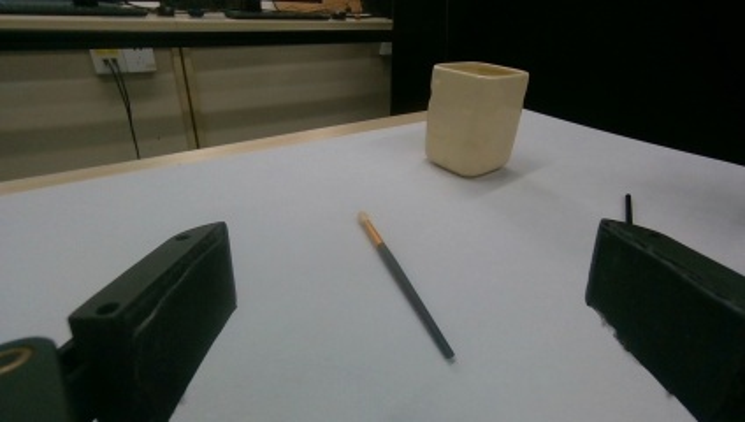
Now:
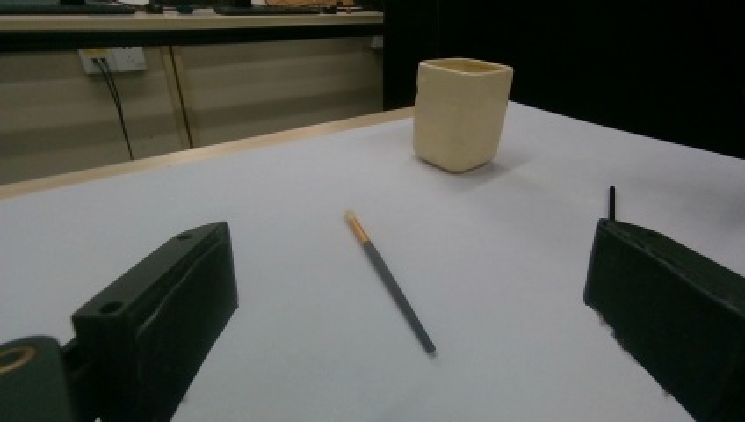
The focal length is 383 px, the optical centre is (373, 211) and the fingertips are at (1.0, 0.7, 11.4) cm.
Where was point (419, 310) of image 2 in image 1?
[435, 314]
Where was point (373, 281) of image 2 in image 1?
[387, 283]
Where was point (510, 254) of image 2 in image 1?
[525, 259]
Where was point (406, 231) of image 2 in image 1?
[420, 234]
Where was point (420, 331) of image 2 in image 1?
[438, 335]
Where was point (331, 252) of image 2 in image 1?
[343, 253]
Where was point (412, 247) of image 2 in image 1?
[426, 250]
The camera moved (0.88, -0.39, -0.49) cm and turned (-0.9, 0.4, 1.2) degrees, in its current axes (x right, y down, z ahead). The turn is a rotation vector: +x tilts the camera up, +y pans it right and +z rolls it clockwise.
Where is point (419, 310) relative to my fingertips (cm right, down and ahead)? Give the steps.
Match in image 1: (435, 314)
Lens distortion: small
Without the rotation = (435, 314) rotated by (0.9, -0.4, -1.2) degrees = (434, 306)
Disparity in x = 434 - 419 = 15 px
Pixels from centre = 434 - 373 = 61 px
Depth = (focal length * move right - pixels from centre * move ahead) / disparity = (383 * 0.88 - 61 * (-0.49)) / 15 = (337.04 - (-29.89)) / 15 = 366.93 / 15 = 24.5 cm
Right of the camera = (x - centre x) * depth / focal length = (419 - 373) * 24.5 / 383 = 2.9 cm
Down from the camera = (y - centre y) * depth / focal length = (310 - 211) * 24.5 / 383 = 6.3 cm
From the fingertips = (right, down, depth) - fingertips = (2.9, 6.3, 24.5) - (1.0, 0.7, 11.4) = (1.9, 5.6, 13.1) cm
Would the fingertips close on that exact spot? no
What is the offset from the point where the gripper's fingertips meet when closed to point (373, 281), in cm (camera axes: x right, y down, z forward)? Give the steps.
Match in image 1: (387, 283)
Lens distortion: small
Without the rotation = (387, 283) rotated by (0.9, -0.4, -1.2) degrees = (386, 276)
Disparity in x = 386 - 373 = 13 px
Pixels from centre = 386 - 373 = 13 px
Depth = (focal length * move right - pixels from centre * move ahead) / disparity = (383 * 0.88 - 13 * (-0.49)) / 13 = (337.04 - (-6.37)) / 13 = 343.41 / 13 = 26.4 cm
Right of the camera = (x - centre x) * depth / focal length = (373 - 373) * 26.4 / 383 = 0.0 cm
Down from the camera = (y - centre y) * depth / focal length = (281 - 211) * 26.4 / 383 = 4.8 cm
From the fingertips = (right, down, depth) - fingertips = (0.0, 4.8, 26.4) - (1.0, 0.7, 11.4) = (-1.0, 4.1, 15.0) cm
Would the fingertips close on that exact spot? no
